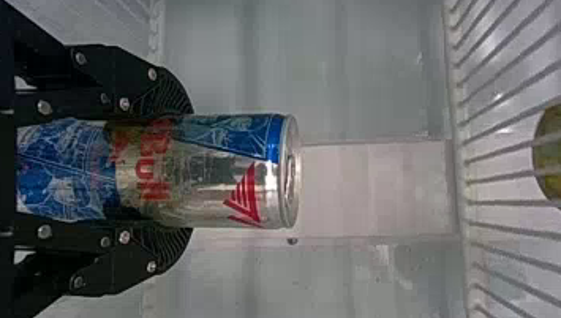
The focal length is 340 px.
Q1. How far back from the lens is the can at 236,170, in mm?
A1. 138

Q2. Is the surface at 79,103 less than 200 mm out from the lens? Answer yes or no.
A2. Yes.

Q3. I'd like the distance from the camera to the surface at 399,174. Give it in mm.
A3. 300

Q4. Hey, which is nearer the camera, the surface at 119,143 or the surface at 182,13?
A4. surface at 119,143

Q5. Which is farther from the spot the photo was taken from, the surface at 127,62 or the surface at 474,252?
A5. surface at 474,252

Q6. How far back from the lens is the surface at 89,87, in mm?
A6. 126

